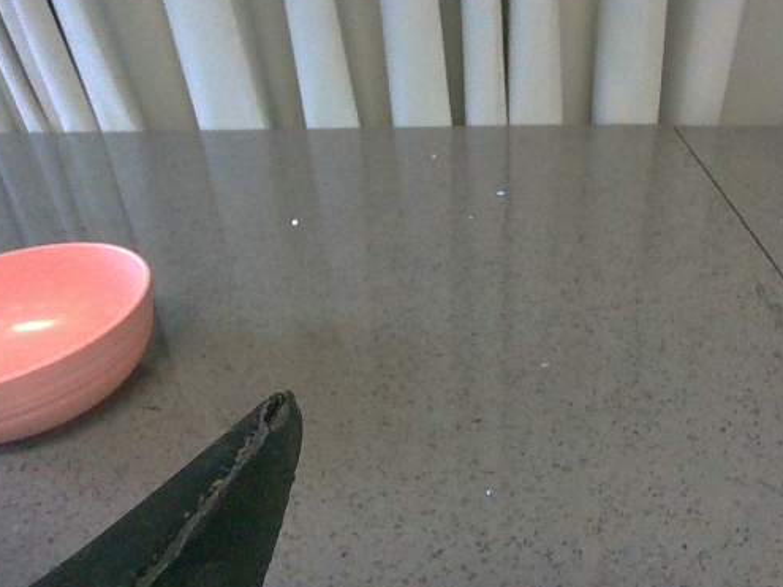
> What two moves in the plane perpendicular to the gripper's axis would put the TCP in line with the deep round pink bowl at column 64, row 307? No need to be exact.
left by 26 centimetres, then down by 14 centimetres
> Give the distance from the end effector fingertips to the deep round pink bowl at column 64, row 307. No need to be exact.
37 centimetres
